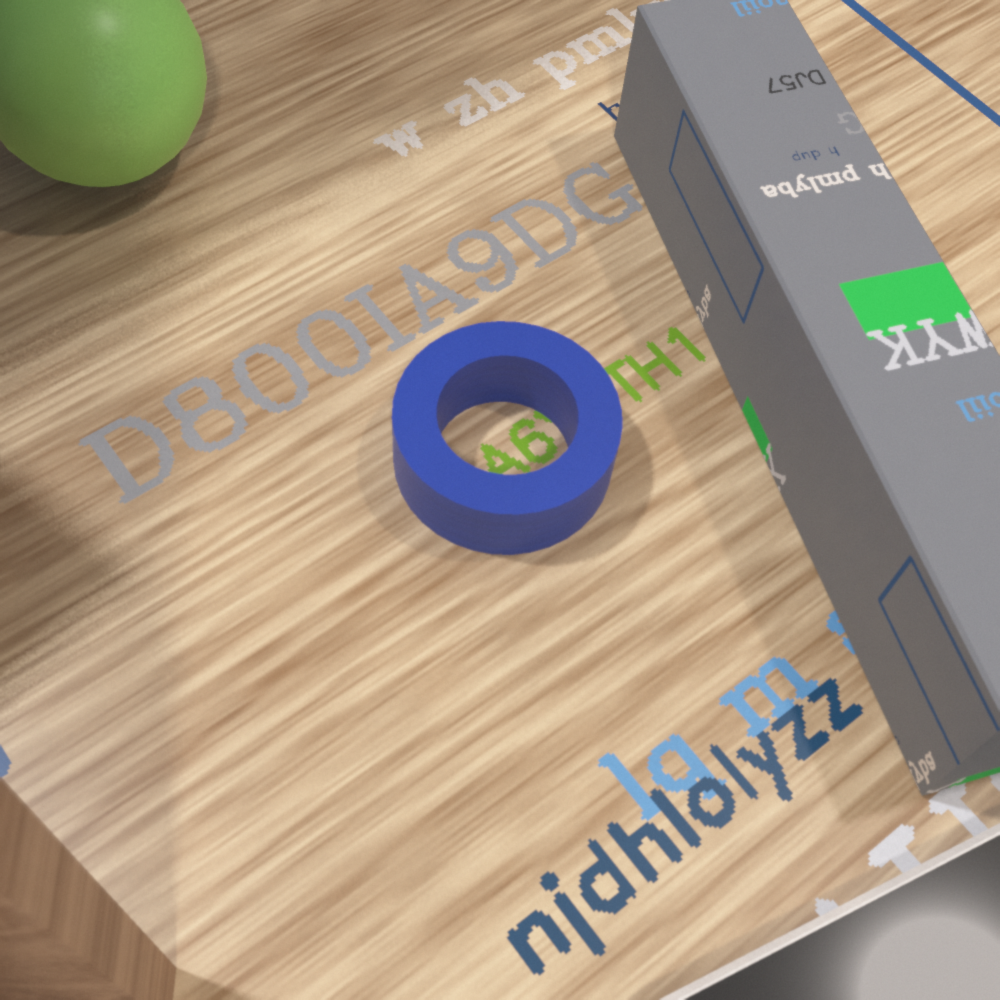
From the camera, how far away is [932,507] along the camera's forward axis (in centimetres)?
24.8

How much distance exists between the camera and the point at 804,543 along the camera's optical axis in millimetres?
294

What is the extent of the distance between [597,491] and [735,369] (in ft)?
0.174

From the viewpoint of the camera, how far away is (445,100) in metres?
0.360

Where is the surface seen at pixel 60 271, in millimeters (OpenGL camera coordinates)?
(-111, 58, -322)

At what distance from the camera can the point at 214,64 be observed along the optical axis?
1.186 ft

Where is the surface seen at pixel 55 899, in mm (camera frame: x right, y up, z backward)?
(-56, -51, -161)

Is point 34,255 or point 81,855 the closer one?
point 81,855

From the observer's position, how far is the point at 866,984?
23.9 cm

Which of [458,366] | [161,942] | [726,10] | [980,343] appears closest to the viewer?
[161,942]

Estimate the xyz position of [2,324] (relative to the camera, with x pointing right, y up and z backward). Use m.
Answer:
(-0.122, 0.043, -0.313)

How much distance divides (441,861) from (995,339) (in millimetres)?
194

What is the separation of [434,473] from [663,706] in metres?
0.070

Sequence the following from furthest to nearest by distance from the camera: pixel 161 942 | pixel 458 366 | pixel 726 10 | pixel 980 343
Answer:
pixel 726 10
pixel 458 366
pixel 980 343
pixel 161 942

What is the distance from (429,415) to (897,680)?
115 mm

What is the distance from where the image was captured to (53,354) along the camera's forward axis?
0.309 meters

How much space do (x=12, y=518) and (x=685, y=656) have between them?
154 millimetres

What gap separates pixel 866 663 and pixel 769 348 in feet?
0.240

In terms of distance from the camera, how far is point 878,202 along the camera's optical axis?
28.8cm

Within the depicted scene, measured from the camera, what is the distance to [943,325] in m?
0.271

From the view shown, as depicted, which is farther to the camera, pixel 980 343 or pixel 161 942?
pixel 980 343

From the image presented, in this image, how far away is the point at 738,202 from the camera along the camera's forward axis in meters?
0.286
